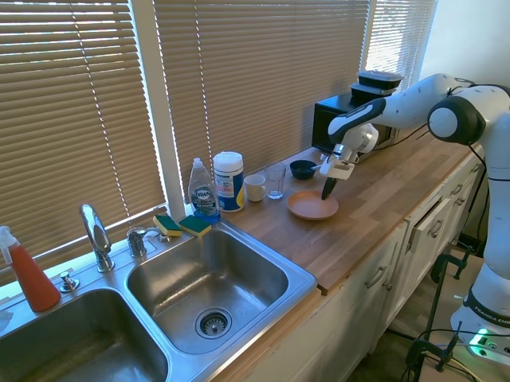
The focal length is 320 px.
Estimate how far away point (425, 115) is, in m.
0.844
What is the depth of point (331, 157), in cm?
116.6
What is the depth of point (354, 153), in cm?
119.6
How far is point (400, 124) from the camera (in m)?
0.912
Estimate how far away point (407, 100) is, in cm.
85.8
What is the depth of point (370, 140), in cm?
108.3
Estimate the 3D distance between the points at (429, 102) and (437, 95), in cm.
2.4
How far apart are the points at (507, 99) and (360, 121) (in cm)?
35.4
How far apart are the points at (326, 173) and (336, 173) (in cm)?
7.3
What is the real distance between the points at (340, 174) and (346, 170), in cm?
3.7
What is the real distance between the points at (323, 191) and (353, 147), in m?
0.229
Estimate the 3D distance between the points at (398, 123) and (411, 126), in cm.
3.4
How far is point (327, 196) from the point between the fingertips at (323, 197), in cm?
1.6
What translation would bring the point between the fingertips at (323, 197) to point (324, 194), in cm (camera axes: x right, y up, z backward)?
0.0, 1.3, 1.5
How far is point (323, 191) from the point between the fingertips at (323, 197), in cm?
3.0
